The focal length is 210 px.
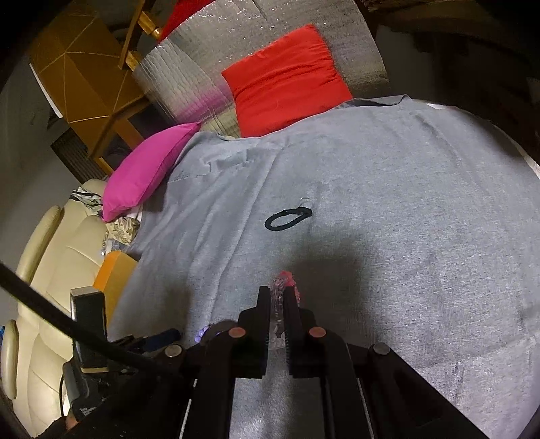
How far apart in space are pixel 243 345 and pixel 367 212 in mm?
193

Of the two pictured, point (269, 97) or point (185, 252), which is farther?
point (269, 97)

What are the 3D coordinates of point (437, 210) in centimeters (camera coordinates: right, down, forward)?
(17.1, -2.9, 16.5)

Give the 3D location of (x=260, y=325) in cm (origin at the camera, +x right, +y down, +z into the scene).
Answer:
(-0.5, 3.7, 8.1)

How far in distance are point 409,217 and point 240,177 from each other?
0.34m

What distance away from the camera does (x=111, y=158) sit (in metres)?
0.87

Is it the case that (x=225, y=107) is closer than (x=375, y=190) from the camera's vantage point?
No

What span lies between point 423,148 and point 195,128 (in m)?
0.69

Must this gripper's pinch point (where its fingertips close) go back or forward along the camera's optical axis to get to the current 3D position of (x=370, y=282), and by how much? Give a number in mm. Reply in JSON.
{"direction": "forward", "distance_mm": 37}

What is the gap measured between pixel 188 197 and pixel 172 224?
87mm

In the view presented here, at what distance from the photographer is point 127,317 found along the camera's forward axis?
33.1 cm

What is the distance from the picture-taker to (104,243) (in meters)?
0.66

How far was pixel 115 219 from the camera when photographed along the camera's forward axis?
658 mm

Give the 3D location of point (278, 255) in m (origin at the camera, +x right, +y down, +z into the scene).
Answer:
(0.006, 0.020, 0.235)

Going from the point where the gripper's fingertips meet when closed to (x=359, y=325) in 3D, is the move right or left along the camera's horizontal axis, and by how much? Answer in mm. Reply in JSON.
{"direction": "right", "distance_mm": 69}

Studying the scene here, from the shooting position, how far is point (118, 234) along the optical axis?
643mm

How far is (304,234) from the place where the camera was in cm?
23.5

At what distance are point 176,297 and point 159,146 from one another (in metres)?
0.51

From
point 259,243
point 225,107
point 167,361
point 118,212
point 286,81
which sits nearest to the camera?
point 167,361

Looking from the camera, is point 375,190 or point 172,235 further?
point 172,235

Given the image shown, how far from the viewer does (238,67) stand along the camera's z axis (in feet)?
1.91

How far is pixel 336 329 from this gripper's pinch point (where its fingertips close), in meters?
0.07

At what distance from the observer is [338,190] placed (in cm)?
25.3

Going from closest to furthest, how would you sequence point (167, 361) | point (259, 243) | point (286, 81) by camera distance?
1. point (167, 361)
2. point (259, 243)
3. point (286, 81)

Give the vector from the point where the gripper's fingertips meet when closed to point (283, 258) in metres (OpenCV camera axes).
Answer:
(0.010, -0.014, 0.099)

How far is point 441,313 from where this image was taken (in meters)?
0.12

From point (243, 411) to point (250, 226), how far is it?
0.23 meters
